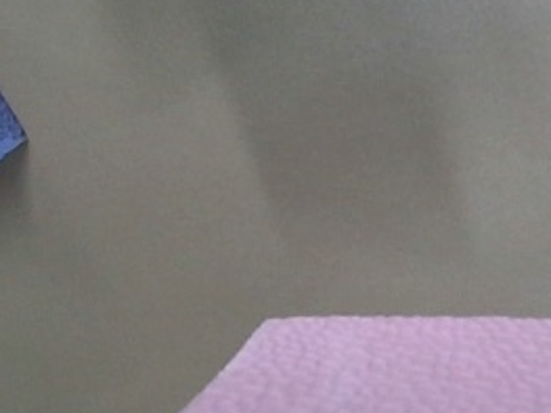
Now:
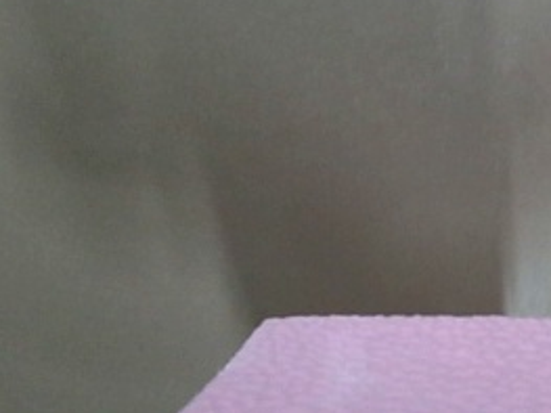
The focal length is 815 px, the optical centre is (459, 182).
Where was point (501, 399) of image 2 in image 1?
moved
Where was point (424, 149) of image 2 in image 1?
out of view
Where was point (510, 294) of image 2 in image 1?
out of view
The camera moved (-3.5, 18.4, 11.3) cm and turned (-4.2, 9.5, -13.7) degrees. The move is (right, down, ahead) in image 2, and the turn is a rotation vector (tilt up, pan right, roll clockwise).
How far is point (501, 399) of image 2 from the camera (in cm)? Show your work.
In image 1: it moved, so can't triangulate
Depth by eye ≈ 11.8 cm
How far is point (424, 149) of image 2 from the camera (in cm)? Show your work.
In image 1: out of view, so can't triangulate
Depth by eye ≈ 20.0 cm
